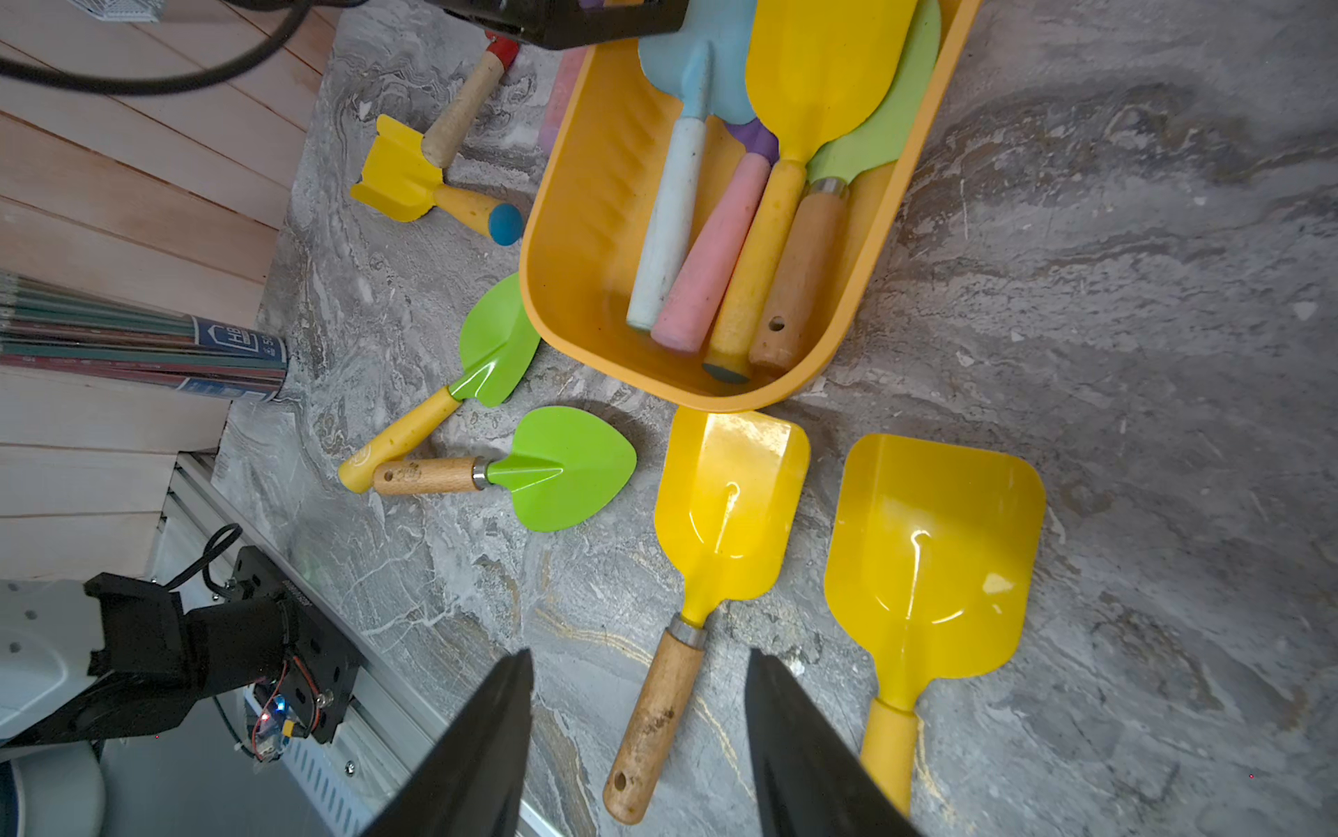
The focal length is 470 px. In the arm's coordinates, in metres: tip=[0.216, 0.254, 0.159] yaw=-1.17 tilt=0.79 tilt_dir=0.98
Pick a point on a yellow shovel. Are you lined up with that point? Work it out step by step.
Yellow shovel: pixel (941, 510)
Going straight down, the gripper lands at: (794, 577)
Error right in the picture ≈ 0.062 m
Error up in the picture ≈ 0.030 m
Picture right, in the arm's axes = (cos(yaw), sin(yaw)) = (cos(-1.17), sin(-1.17)) = (0.390, -0.921)
Picture up, in the arm's axes = (-sin(yaw), cos(yaw)) = (0.921, 0.390)
Move = error right * picture right + error up * picture up = 0.062 * (0.390, -0.921) + 0.030 * (0.921, 0.390) = (0.052, -0.045) m
Goal = tip + move = (0.216, 0.254) + (0.052, -0.045) = (0.268, 0.209) m
Distance to move = sqrt(0.052^2 + (-0.045)^2) = 0.069 m
Lined up (within 0.02 m)? 0.069 >= 0.02, so no
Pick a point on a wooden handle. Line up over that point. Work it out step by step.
Wooden handle: pixel (805, 259)
Going straight down, the gripper lands at: (794, 577)
Error right in the picture ≈ 0.018 m
Error up in the picture ≈ 0.132 m
Picture right, in the arm's axes = (cos(yaw), sin(yaw)) = (cos(-1.17), sin(-1.17)) = (0.390, -0.921)
Picture up, in the arm's axes = (-sin(yaw), cos(yaw)) = (0.921, 0.390)
Move = error right * picture right + error up * picture up = 0.018 * (0.390, -0.921) + 0.132 * (0.921, 0.390) = (0.129, 0.035) m
Goal = tip + move = (0.216, 0.254) + (0.129, 0.035) = (0.345, 0.289) m
Distance to move = sqrt(0.129^2 + 0.035^2) = 0.134 m
Lined up before moving (within 0.02 m)? 0.134 >= 0.02, so no
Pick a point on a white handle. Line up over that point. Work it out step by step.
White handle: pixel (671, 216)
Going straight down, the gripper lands at: (794, 577)
Error right in the picture ≈ -0.045 m
Error up in the picture ≈ 0.167 m
Picture right, in the arm's axes = (cos(yaw), sin(yaw)) = (cos(-1.17), sin(-1.17)) = (0.390, -0.921)
Picture up, in the arm's axes = (-sin(yaw), cos(yaw)) = (0.921, 0.390)
Move = error right * picture right + error up * picture up = -0.045 * (0.390, -0.921) + 0.167 * (0.921, 0.390) = (0.136, 0.107) m
Goal = tip + move = (0.216, 0.254) + (0.136, 0.107) = (0.352, 0.361) m
Distance to move = sqrt(0.136^2 + 0.107^2) = 0.173 m
Lined up before moving (within 0.02 m)? 0.173 >= 0.02, so no
